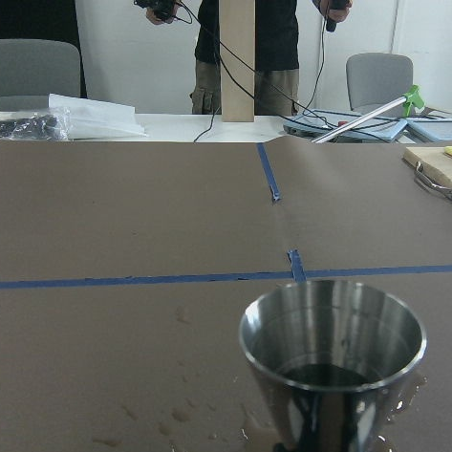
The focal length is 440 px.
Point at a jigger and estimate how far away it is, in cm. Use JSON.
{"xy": [333, 348], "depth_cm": 20.4}
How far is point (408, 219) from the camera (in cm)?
47.8
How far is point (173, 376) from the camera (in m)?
0.262
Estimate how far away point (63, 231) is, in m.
0.419
